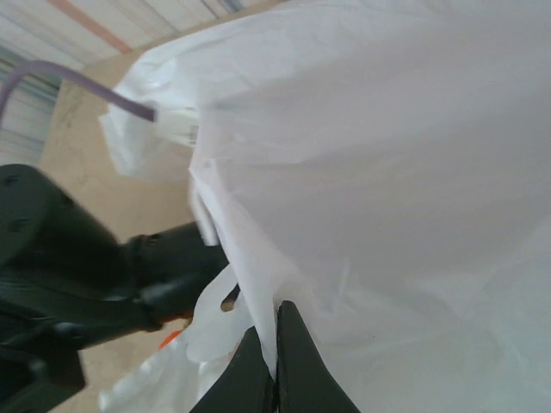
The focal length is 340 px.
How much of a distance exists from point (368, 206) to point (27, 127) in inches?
32.70

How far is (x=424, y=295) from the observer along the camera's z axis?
239mm

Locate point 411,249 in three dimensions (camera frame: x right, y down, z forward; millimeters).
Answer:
(100, 33, 246)

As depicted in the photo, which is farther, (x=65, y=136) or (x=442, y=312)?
(x=65, y=136)

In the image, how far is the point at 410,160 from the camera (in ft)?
0.839

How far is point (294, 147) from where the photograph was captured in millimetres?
260

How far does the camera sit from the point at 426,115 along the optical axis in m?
0.255

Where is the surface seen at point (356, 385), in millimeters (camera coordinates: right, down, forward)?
(62, 135, 251)

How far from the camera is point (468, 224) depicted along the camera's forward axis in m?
0.238

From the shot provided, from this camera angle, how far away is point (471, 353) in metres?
0.224

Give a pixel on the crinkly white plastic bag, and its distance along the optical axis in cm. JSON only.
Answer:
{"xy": [387, 173], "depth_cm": 25.8}

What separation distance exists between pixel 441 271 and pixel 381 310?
5.0 centimetres

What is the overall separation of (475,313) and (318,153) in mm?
155

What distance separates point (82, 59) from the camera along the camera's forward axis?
69.3 cm

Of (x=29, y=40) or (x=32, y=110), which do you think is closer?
(x=29, y=40)

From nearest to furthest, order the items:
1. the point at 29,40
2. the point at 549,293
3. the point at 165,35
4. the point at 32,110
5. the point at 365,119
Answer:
the point at 549,293 < the point at 365,119 < the point at 165,35 < the point at 29,40 < the point at 32,110

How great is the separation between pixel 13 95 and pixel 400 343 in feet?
2.955

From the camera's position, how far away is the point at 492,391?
21.5 cm
